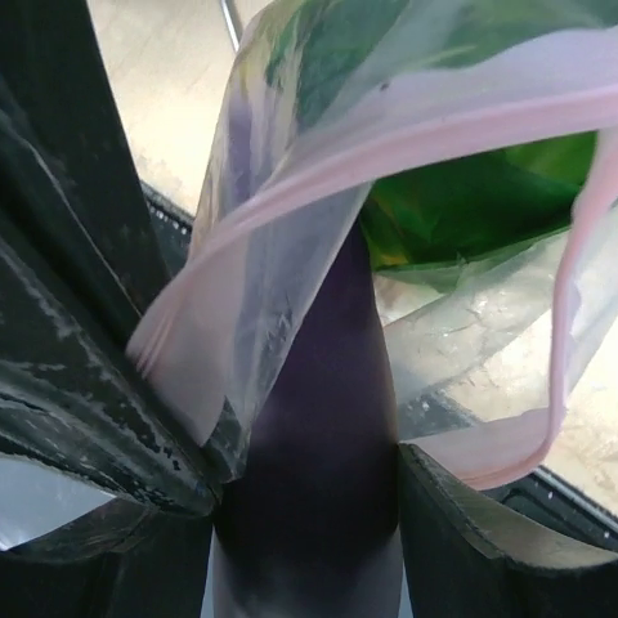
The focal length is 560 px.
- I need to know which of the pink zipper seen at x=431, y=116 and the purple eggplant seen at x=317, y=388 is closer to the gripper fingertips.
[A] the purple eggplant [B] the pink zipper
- A
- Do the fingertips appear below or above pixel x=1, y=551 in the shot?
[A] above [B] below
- A
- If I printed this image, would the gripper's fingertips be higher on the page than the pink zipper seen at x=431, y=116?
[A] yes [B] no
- B
